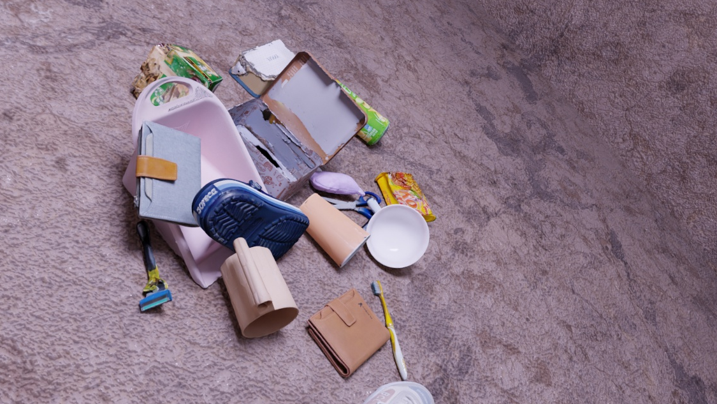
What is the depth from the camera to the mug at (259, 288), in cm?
81.2
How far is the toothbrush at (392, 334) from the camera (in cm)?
99.5
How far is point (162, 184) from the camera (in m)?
0.768
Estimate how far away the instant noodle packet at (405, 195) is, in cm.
125.6
